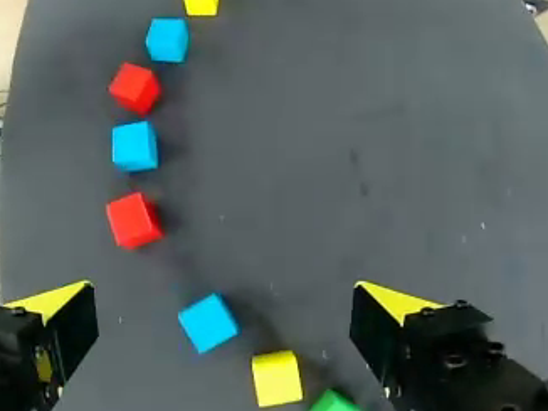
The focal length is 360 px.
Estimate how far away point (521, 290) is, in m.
0.23
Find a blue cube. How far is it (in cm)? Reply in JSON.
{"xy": [209, 322], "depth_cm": 22.0}
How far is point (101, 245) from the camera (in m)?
0.27
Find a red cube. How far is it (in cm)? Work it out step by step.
Position in the image: (133, 86)
Edges: (124, 106), (147, 69)
Size in the image = sqrt((147 - 124)**2 + (106 - 69)**2) = 44 px
Physical size ~ 3.7 cm
Depth = focal length * physical size / size in the image = 360 * 3.7 / 44 = 30.3 cm
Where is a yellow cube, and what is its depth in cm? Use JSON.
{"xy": [276, 373], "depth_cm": 20.5}
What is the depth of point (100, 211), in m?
0.28
